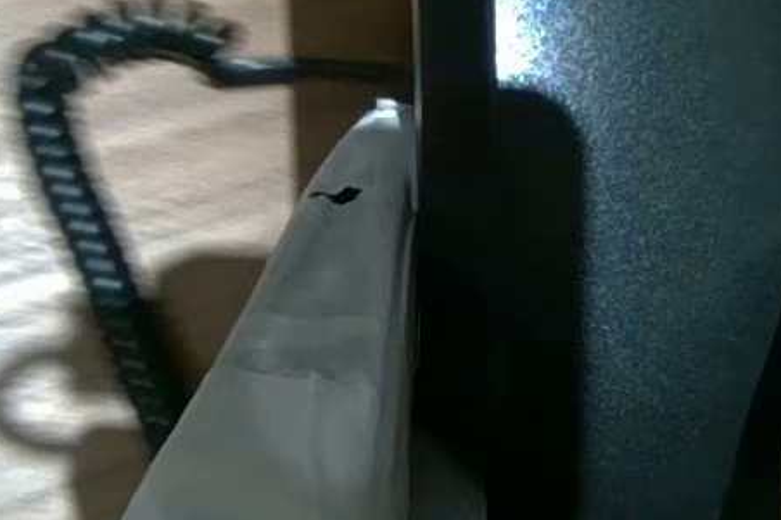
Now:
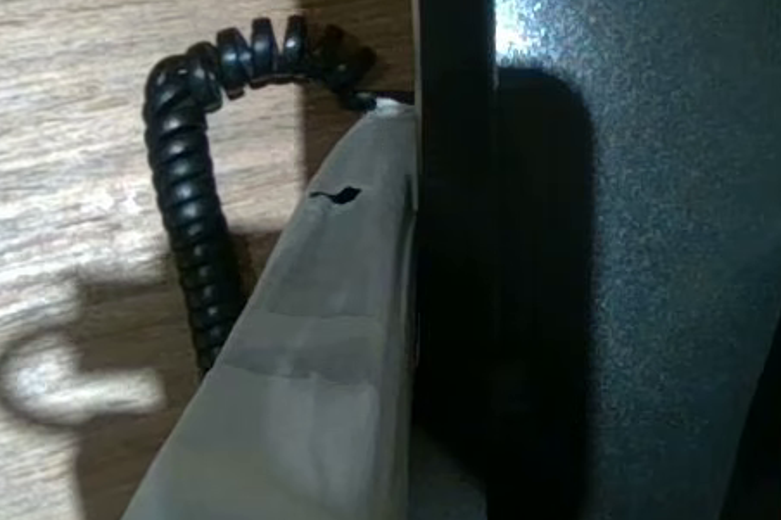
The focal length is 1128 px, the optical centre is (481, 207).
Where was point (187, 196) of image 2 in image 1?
[67, 180]
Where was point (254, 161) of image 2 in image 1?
[128, 140]
